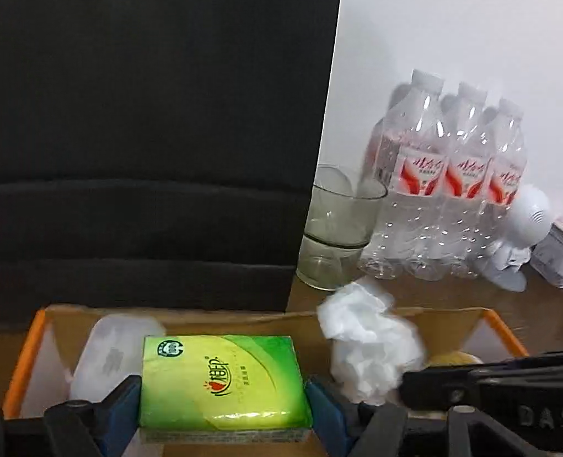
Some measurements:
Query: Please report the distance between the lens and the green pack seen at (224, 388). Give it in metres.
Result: Somewhere near 0.133 metres.
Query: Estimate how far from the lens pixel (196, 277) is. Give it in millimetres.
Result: It's roughly 305 millimetres from the lens.
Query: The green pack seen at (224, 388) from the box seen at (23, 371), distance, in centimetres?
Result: My estimate is 11.5 centimetres.
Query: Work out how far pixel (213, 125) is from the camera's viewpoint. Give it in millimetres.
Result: Looks like 258 millimetres.
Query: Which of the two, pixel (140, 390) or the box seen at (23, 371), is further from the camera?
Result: The box seen at (23, 371) is the farther one.
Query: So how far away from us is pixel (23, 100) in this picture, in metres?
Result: 0.217 metres.
